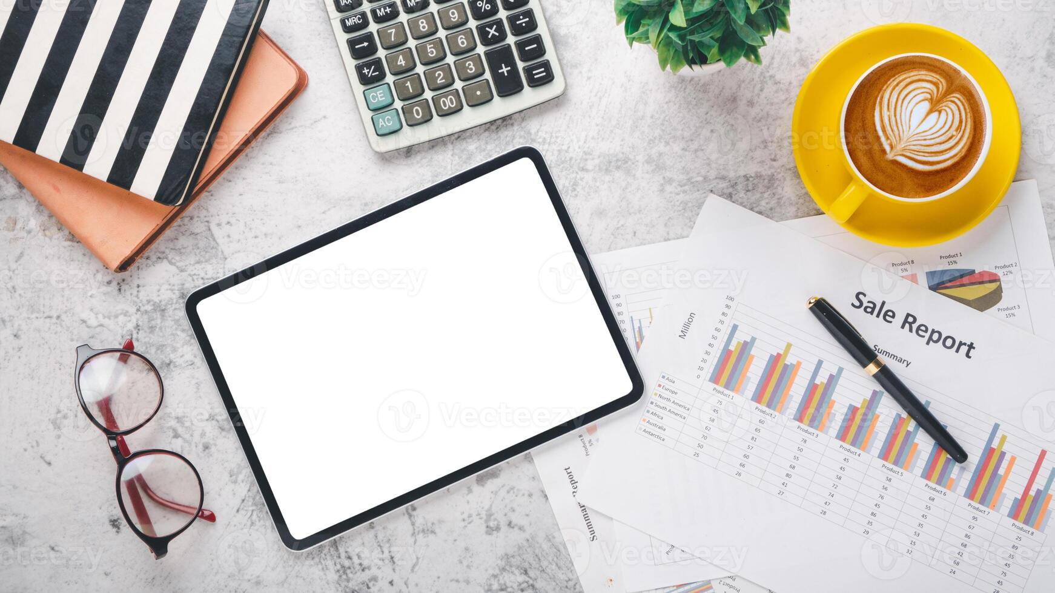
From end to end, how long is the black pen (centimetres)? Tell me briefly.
Maybe 14cm.
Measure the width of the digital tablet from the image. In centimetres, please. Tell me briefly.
About 25cm across.
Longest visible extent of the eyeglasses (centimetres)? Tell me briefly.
Estimated 13cm.
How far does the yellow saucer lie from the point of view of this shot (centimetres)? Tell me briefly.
About 46cm from the camera.
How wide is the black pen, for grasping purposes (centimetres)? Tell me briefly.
About 1cm, judging by the image.
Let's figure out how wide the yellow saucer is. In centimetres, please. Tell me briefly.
Somewhere near 14cm.
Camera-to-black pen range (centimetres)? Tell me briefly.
Somewhere near 47cm.
